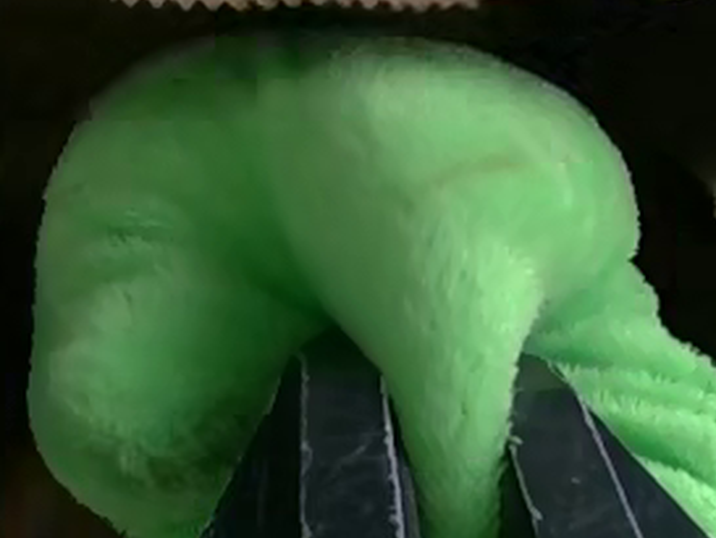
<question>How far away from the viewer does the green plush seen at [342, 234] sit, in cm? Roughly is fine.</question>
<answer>Estimated at 8 centimeters.</answer>
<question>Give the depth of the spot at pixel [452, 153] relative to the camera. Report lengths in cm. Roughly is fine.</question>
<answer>The spot at pixel [452, 153] sits about 8 centimeters away.</answer>
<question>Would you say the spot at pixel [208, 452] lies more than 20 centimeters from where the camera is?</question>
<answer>no</answer>
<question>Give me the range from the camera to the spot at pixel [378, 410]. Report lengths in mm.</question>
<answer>I'd say 73 millimeters.</answer>
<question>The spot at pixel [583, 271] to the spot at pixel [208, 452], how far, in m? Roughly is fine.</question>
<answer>Roughly 0.04 meters.</answer>
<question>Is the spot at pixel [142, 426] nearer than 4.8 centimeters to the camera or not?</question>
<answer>no</answer>
